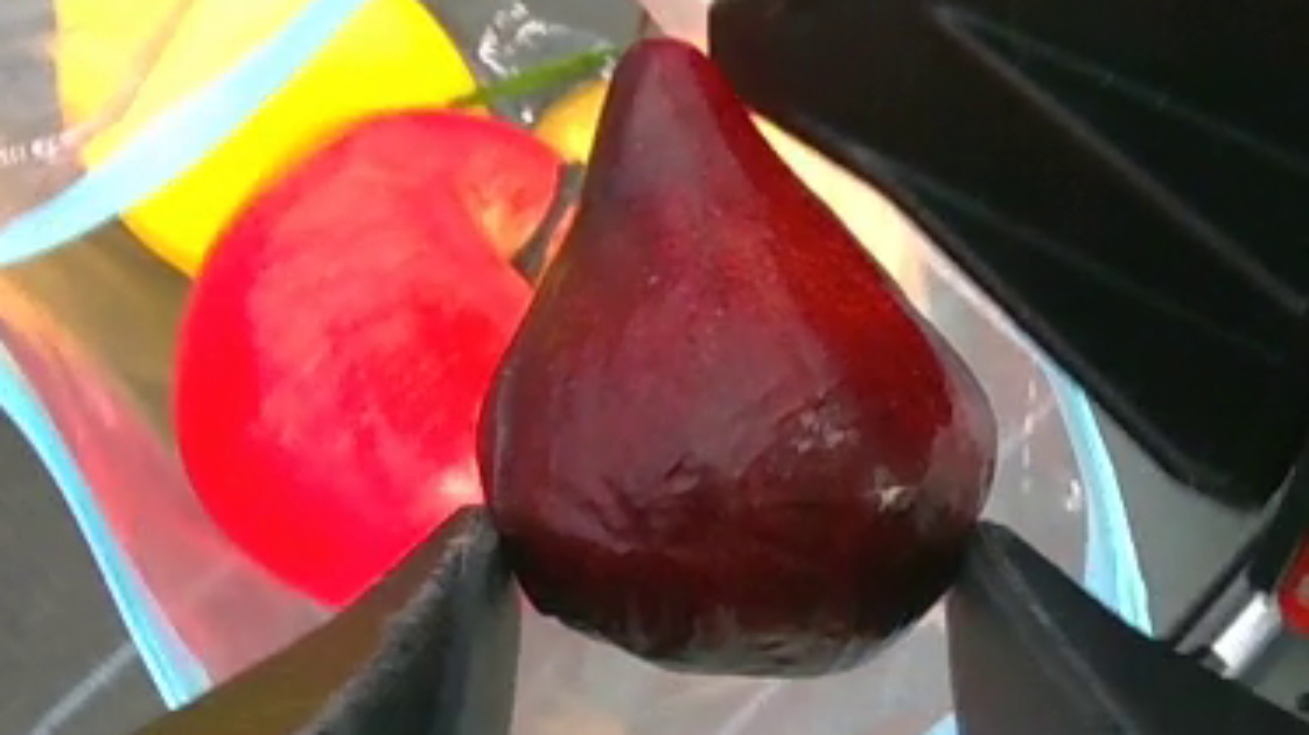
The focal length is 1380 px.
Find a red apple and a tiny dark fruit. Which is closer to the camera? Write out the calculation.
Red apple: at (362, 295), depth ~ 18.8 cm
Tiny dark fruit: at (736, 453), depth ~ 12.1 cm
Compare the depths: 12.1 < 18.8
Answer: tiny dark fruit
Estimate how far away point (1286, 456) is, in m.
0.116
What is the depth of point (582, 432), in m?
0.126
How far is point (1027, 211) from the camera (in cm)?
13.3
